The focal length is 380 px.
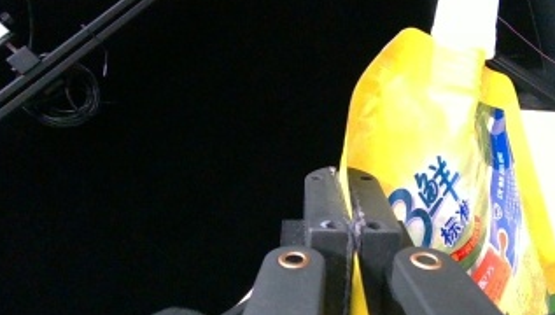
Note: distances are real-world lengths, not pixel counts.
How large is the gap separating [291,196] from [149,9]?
1.918 feet

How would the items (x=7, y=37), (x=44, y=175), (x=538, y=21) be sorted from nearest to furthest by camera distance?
(x=7, y=37) → (x=44, y=175) → (x=538, y=21)

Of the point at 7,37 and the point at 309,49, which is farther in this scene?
the point at 309,49

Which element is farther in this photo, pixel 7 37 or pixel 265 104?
pixel 265 104

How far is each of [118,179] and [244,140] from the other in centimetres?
31.3

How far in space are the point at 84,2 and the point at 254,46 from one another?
37.3 cm

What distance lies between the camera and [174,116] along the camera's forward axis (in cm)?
91.5

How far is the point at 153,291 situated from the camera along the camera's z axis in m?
0.98

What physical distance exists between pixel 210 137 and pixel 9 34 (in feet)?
1.44

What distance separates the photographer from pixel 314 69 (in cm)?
103.8

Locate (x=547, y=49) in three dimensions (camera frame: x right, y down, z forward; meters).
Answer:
(0.910, -0.364, 1.236)

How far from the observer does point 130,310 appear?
0.97 metres

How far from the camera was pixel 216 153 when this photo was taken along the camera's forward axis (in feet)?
3.20

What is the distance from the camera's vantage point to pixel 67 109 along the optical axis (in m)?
0.82

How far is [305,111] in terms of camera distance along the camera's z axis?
1.05 metres

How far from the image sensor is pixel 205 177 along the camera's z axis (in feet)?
3.21

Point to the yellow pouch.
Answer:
(443,177)

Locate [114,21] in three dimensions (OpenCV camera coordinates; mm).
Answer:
(-333, -279, 810)
